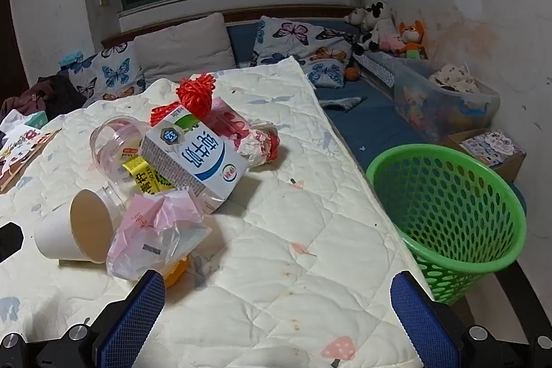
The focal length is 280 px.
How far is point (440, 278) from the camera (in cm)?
30.4
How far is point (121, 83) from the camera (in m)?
1.475
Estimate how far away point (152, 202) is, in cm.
23.1
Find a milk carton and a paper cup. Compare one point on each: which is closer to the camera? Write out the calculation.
Milk carton: at (181, 148), depth: about 26.7 cm
Paper cup: at (78, 230), depth: about 21.4 cm
Depths: 21.4 < 26.7
Closer to the camera: paper cup
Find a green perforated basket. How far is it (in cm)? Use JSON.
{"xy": [460, 219], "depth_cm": 46.2}
